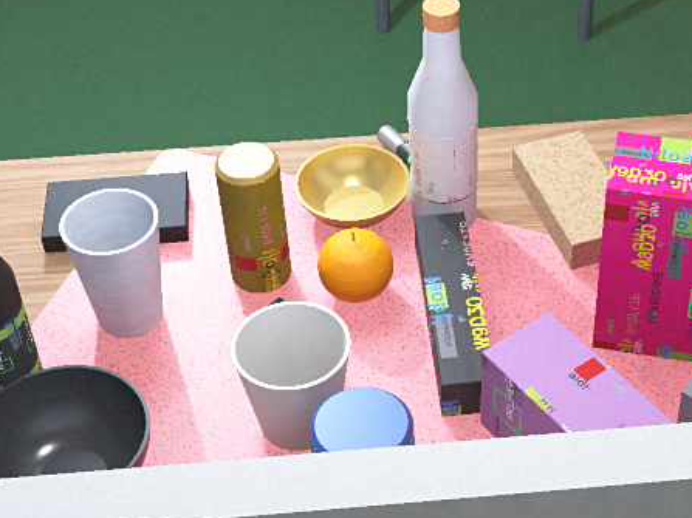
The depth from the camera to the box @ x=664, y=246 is 1.13 meters.
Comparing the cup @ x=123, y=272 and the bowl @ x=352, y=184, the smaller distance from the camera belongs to the cup.
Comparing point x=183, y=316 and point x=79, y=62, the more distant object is point x=79, y=62.
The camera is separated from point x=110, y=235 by 1.26 meters.
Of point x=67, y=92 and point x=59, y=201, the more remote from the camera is point x=67, y=92.
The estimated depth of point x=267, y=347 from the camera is 1.18 meters.
